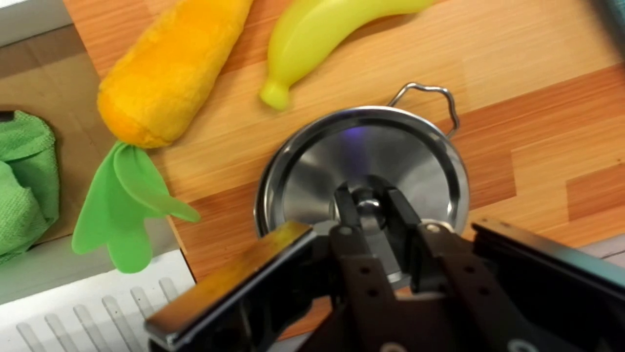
Q: Depth-wise, which is further back, the spot at pixel (33, 138) or the spot at pixel (171, 207)? Tell me briefly.
A: The spot at pixel (33, 138), I'd say.
Q: Tell me the distance from the viewpoint to the spot at pixel (347, 95). (in metres) Tell me briefly.
A: 0.194 metres or so.
Q: Length of the straight line joining the spot at pixel (171, 207) and the wooden worktop at pixel (517, 54)? (in metres) Tell me briefly.
A: Straight line: 0.197 metres.
Q: Kindly provide the distance between the silver lid at pixel (361, 157) and the spot at pixel (33, 138). (in metres) Tell me briefly.
A: I get 0.254 metres.
